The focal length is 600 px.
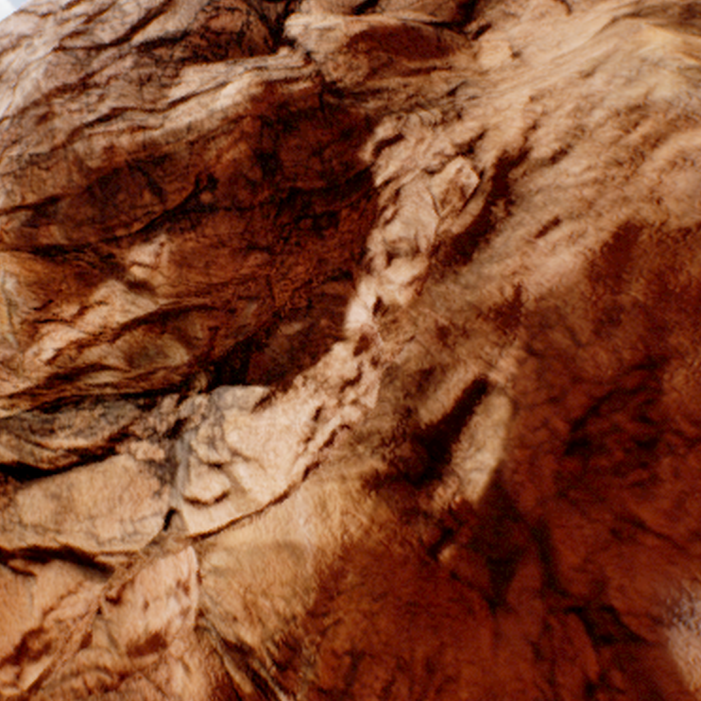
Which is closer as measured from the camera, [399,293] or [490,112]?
[399,293]

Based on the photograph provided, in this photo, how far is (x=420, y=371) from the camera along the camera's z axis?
879 centimetres

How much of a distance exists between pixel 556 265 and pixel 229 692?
6791 millimetres

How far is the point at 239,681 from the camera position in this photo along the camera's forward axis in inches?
295

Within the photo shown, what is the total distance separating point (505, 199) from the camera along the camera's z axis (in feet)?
28.7

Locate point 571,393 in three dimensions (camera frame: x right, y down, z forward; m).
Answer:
(2.76, 0.53, 8.15)

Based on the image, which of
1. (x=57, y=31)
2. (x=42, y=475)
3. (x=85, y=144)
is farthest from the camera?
(x=57, y=31)

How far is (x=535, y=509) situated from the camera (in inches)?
317

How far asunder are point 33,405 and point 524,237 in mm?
8538

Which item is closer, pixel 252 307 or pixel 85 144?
pixel 252 307

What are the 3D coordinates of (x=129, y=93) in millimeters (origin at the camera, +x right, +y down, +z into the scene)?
(-4286, -4976, 11007)

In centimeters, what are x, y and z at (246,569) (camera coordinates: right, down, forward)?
(-137, 278, 778)

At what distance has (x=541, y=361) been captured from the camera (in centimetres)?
822

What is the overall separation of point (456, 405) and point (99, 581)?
19.0 ft

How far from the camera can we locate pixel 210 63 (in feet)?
37.9

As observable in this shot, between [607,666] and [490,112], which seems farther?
[490,112]

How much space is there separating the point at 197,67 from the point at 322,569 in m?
9.57

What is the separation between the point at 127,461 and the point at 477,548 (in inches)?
210

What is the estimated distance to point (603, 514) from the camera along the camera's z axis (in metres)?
7.98

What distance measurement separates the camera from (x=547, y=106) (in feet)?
31.1

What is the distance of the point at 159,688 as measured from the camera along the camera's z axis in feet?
26.3

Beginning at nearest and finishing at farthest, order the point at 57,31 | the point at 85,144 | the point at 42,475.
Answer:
the point at 42,475 → the point at 85,144 → the point at 57,31

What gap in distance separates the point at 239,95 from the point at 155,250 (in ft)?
10.0
